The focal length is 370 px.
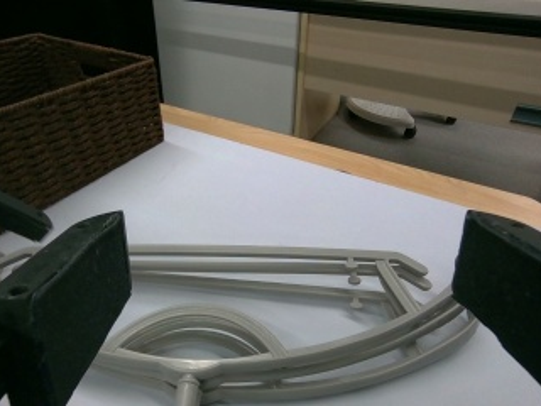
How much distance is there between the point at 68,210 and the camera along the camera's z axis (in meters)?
0.399

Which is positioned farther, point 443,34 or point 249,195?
point 443,34

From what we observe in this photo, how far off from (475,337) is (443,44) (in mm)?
1229

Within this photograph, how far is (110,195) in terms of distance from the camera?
42.5 centimetres

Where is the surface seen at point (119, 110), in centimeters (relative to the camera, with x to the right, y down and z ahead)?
(-18.8, -11.4, 44.9)

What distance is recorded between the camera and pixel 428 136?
1.911 meters

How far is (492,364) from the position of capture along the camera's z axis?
267mm

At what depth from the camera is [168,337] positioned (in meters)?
0.265

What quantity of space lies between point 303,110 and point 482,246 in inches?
63.96

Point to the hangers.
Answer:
(322,349)

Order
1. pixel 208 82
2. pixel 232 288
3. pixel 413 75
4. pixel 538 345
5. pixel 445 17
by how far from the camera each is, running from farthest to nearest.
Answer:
pixel 208 82 > pixel 413 75 > pixel 445 17 > pixel 232 288 > pixel 538 345

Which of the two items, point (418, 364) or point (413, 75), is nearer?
point (418, 364)

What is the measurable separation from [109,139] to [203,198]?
0.144 meters

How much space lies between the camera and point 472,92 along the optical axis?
4.221 feet

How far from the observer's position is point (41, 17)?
118.0 centimetres

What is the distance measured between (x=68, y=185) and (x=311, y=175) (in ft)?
0.954

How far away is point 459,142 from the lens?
186.2cm

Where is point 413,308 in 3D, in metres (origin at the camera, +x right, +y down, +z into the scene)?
(0.104, 0.077, 0.272)
